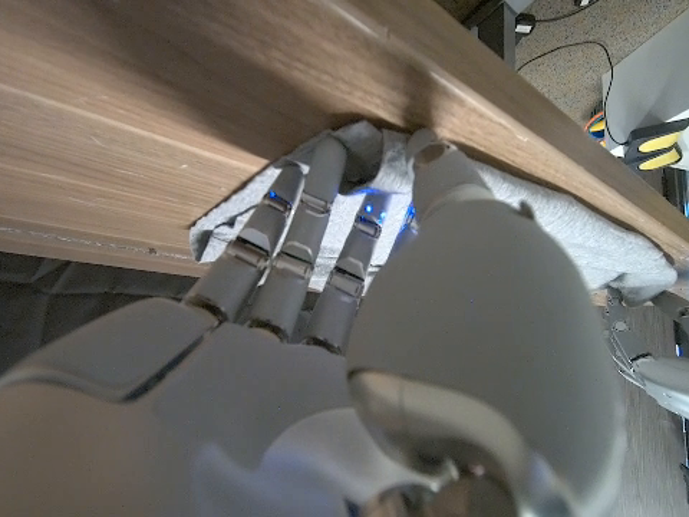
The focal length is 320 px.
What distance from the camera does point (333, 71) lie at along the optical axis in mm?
110

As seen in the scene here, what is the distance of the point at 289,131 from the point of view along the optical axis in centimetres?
14.5

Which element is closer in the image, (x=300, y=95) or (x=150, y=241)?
(x=300, y=95)

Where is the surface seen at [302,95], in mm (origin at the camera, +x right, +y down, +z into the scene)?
(-16, -57, 123)

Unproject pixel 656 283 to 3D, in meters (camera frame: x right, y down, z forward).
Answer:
(0.321, 0.024, 0.327)

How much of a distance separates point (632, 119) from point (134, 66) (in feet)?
4.53

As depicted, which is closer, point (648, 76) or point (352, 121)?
point (352, 121)

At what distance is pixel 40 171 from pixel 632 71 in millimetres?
1453

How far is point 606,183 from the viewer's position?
0.580 ft

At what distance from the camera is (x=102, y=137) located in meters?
0.16

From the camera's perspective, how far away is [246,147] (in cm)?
16.2

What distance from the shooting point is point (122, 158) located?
185 millimetres

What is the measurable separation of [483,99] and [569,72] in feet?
4.32

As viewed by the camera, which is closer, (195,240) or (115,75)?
(115,75)

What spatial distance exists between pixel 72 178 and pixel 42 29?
150 millimetres

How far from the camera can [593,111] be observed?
1.25 m

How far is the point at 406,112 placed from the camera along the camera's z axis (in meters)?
0.13
